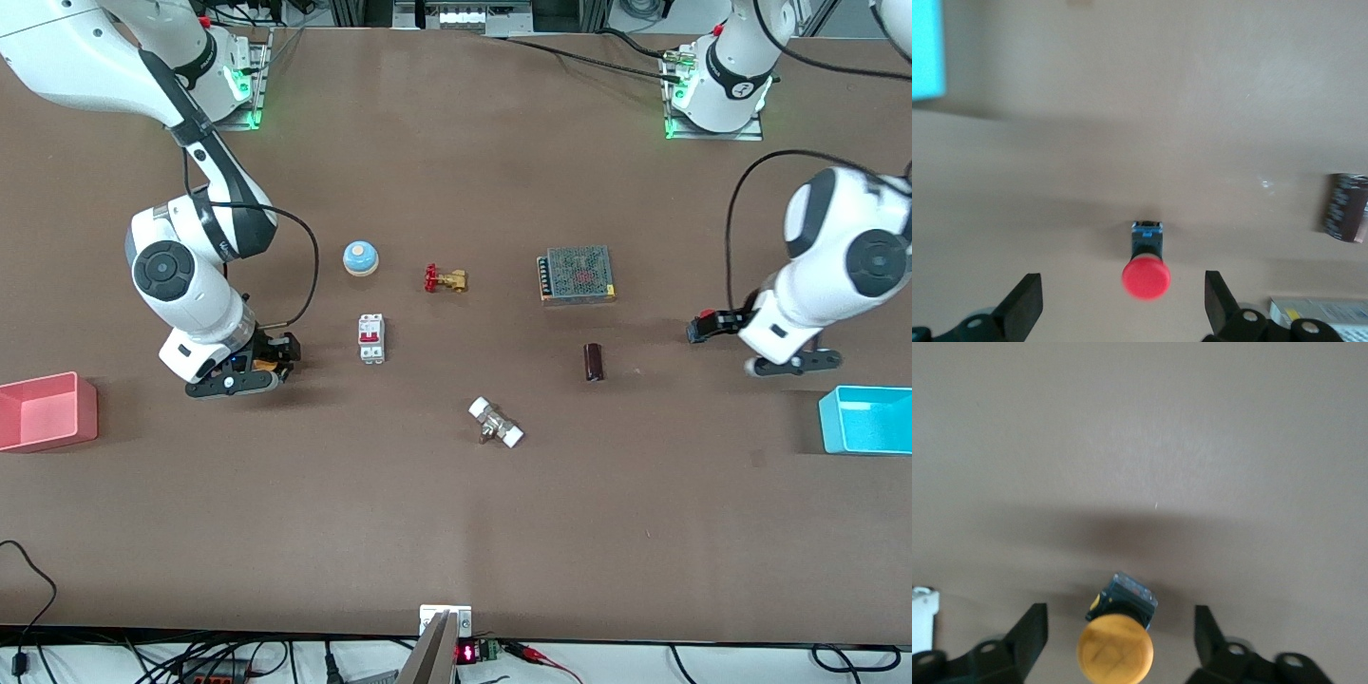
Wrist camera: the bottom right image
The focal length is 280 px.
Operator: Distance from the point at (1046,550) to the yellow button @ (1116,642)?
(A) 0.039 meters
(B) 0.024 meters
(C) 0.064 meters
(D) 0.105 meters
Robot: (D) 0.105 meters
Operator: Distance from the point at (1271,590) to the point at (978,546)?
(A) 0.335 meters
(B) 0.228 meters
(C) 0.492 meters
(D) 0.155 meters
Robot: (B) 0.228 meters
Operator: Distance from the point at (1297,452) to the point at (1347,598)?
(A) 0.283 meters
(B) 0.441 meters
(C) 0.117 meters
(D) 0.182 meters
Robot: (C) 0.117 meters
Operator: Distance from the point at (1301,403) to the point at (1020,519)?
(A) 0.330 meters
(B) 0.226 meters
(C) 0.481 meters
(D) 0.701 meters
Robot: (B) 0.226 meters
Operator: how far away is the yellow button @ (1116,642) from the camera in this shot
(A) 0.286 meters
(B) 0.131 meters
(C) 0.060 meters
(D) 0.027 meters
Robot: (B) 0.131 meters
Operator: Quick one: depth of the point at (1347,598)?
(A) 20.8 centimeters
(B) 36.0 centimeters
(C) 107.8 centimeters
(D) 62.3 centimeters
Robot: (A) 20.8 centimeters
